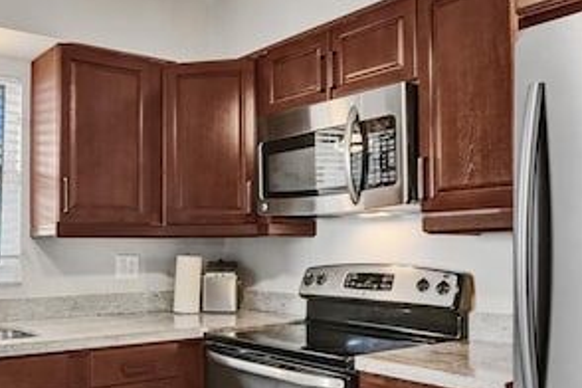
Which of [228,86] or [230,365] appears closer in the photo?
[230,365]

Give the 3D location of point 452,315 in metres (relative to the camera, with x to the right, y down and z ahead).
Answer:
(0.59, 0.47, 2.52)

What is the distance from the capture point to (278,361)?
7.41 feet

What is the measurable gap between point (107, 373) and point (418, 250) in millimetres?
1365

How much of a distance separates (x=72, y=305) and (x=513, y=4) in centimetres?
221

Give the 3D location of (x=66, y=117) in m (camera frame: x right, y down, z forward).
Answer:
(-0.99, -0.34, 2.65)

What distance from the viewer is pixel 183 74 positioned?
3023 millimetres

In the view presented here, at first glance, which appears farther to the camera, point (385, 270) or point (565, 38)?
point (385, 270)

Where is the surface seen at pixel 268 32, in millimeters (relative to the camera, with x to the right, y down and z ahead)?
(-135, -807, 3272)

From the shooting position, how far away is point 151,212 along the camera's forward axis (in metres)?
2.88

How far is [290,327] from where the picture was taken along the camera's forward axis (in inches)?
109

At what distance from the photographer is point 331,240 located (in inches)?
120

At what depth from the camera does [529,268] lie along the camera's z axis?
162 cm

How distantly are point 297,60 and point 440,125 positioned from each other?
82 centimetres

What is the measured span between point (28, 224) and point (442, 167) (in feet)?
6.02

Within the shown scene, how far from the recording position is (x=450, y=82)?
2296 mm

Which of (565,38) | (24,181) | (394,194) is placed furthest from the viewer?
(24,181)

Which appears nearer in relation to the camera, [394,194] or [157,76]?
[394,194]

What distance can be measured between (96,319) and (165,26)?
5.23 ft

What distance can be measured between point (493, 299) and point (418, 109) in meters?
0.75

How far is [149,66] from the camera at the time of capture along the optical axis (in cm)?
295

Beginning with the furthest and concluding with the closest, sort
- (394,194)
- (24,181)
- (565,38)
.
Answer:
1. (24,181)
2. (394,194)
3. (565,38)

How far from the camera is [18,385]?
6.83 feet
